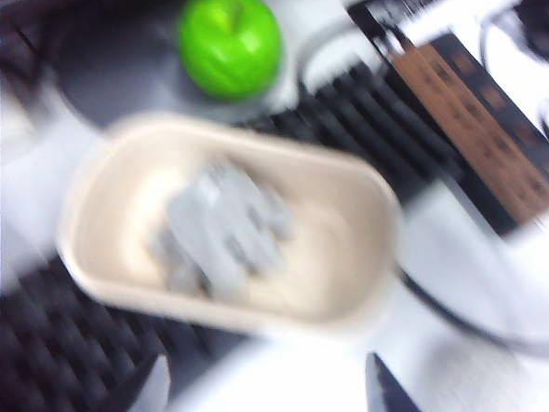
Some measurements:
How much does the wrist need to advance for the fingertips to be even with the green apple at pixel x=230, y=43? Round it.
It's 25 cm.
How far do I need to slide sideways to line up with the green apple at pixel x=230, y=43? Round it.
Just about 5 cm to the left.
